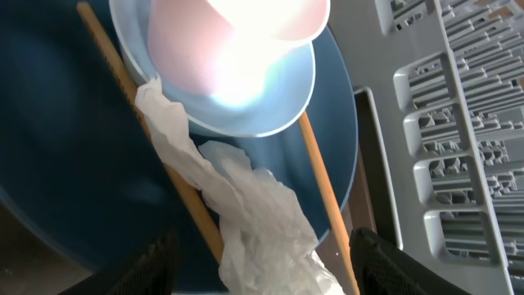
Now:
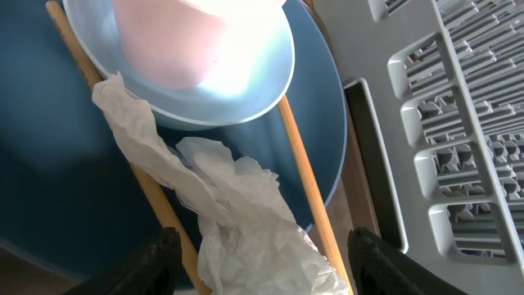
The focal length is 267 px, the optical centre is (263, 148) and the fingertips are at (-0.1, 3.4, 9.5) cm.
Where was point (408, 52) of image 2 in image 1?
[414, 67]
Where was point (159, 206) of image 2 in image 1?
[193, 206]
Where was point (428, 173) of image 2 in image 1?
[425, 181]
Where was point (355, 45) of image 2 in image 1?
[363, 56]
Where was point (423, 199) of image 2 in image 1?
[419, 205]
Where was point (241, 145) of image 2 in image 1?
[253, 153]
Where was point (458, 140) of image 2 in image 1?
[456, 153]
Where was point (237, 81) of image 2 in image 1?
[250, 93]
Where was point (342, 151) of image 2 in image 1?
[354, 158]
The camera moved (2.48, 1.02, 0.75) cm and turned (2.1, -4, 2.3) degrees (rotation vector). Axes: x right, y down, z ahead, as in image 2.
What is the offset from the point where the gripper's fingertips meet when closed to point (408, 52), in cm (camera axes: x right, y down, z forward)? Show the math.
In image 1: (414, 67)
Lens distortion: small
With the camera's turn undone = (414, 67) rotated by (-2.1, 4, -2.3) degrees = (434, 68)
Parallax in x = 434 - 408 = 26 px
Pixels from centre = 434 - 263 = 171 px
Depth = (focal length * move right - pixels from centre * move ahead) / parallax = (267 * 2.48 - 171 * 0.75) / 26 = (662.16 - 128.25) / 26 = 533.91 / 26 = 20.5 cm
Right of the camera ≈ 11.3 cm
Down from the camera ≈ -7.4 cm
Offset = (right, down, depth) - fingertips = (11.3, -7.4, 20.5) - (-0.1, 3.4, 9.5) = (11.4, -10.8, 11.0) cm
Between the fingers? no
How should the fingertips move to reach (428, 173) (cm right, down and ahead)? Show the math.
In image 1: (425, 181)
Lens distortion: small
With the camera's turn undone = (425, 181) rotated by (-2.1, 4, -2.3) degrees = (454, 186)
Parallax in x = 454 - 428 = 26 px
Pixels from centre = 454 - 263 = 191 px
Depth = (focal length * move right - pixels from centre * move ahead) / parallax = (267 * 2.48 - 191 * 0.75) / 26 = (662.16 - 143.25) / 26 = 518.91 / 26 = 20.0 cm
Right of the camera = (x - centre x) * depth / focal length = (428 - 263) * 20.0 / 267 = 12.4 cm
Down from the camera = (y - centre y) * depth / focal length = (173 - 148) * 20.0 / 267 = 1.9 cm
Offset = (right, down, depth) - fingertips = (12.4, 1.9, 20.0) - (-0.1, 3.4, 9.5) = (12.5, -1.5, 10.5) cm
Between the fingers? no
